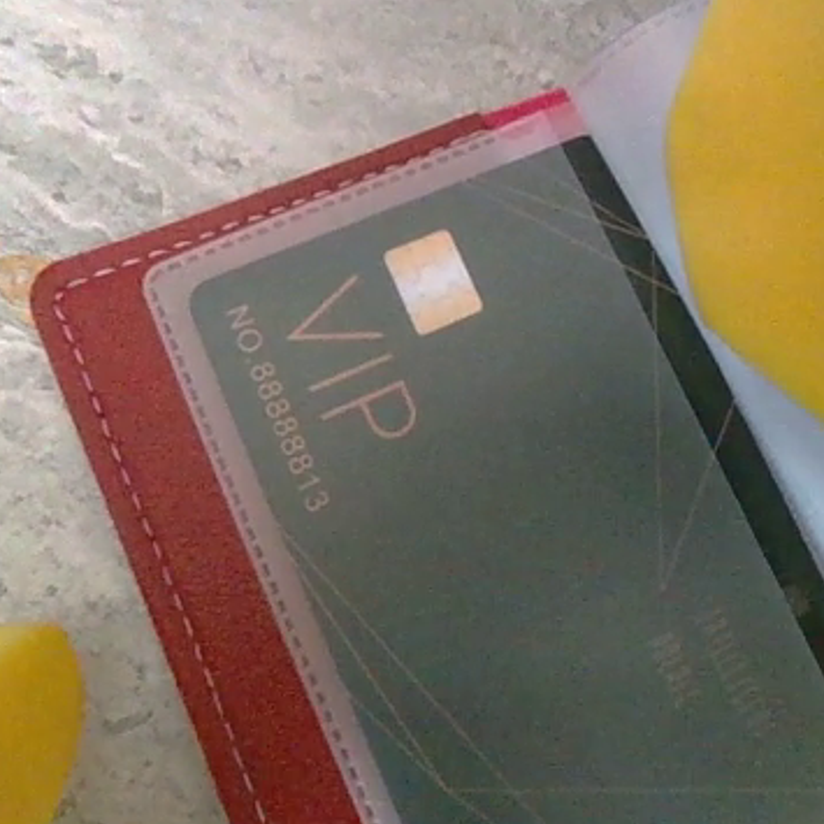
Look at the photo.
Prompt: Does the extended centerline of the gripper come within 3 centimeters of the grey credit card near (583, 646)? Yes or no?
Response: Yes.

